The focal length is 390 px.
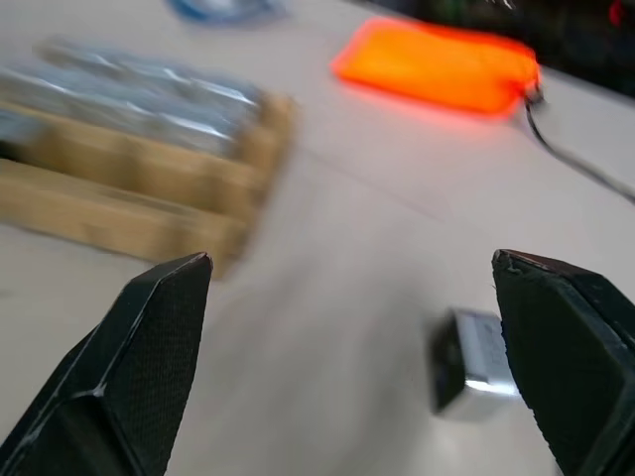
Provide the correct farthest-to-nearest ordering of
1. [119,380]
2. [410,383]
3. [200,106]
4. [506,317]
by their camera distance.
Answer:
1. [200,106]
2. [410,383]
3. [506,317]
4. [119,380]

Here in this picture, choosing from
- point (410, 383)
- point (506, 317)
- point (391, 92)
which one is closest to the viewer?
point (506, 317)

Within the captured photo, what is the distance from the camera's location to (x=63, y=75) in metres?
0.246

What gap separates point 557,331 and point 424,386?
14.1cm

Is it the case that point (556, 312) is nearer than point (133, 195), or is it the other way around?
point (556, 312)

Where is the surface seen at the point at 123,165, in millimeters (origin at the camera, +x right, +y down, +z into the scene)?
(-108, -42, 226)

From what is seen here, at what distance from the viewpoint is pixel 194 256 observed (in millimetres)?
95

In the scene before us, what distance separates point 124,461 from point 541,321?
0.255 ft

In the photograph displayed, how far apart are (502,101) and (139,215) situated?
0.357m

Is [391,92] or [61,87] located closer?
[61,87]

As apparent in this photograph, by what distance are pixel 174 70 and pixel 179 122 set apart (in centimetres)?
6.5

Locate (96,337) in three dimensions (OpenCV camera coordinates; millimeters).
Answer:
(-34, 16, 62)

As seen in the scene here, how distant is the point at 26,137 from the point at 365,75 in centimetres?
30.8

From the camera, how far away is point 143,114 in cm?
23.7

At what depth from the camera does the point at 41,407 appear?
0.055m

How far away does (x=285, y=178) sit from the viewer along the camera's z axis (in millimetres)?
288

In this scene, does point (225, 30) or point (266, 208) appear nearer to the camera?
point (266, 208)

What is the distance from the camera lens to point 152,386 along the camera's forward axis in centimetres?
6.6

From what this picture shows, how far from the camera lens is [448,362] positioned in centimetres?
18.7

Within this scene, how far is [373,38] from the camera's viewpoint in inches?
16.12

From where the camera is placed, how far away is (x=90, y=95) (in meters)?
0.239

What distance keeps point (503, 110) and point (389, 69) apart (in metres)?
0.124

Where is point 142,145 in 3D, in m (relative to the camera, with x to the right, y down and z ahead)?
(-0.096, -0.053, 0.225)
